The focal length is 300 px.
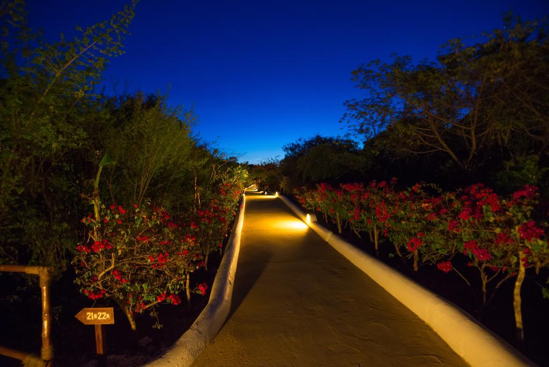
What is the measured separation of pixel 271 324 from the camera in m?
3.50

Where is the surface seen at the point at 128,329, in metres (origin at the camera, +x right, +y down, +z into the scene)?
(-1.74, 1.73, 3.53)

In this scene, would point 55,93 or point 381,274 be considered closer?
point 55,93

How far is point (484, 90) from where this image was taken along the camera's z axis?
25.5ft

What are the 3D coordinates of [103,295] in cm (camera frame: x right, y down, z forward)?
(-218, 142, 377)

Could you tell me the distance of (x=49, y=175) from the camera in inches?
165

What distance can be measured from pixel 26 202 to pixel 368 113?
27.9 feet

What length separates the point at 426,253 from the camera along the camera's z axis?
4.59 metres

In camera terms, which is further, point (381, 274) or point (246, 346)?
point (381, 274)

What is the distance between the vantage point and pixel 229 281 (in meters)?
4.51

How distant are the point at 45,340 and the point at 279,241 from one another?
19.2 ft

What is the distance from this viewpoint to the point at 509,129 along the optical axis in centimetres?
718

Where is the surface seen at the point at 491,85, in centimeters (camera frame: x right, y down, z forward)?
(549, -249, 750)

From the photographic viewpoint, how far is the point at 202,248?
19.4 ft

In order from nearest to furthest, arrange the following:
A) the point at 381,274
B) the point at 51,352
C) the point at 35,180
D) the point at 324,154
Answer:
the point at 51,352 < the point at 35,180 < the point at 381,274 < the point at 324,154

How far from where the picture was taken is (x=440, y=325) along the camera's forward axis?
3.16m

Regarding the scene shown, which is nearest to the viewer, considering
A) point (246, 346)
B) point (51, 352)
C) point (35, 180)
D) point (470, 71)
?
point (51, 352)

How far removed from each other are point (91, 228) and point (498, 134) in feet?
31.1

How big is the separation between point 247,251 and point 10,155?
16.0ft

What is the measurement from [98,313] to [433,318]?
3.36 meters

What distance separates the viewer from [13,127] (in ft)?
9.89

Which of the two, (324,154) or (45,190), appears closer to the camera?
(45,190)

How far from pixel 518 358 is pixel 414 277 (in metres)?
2.53
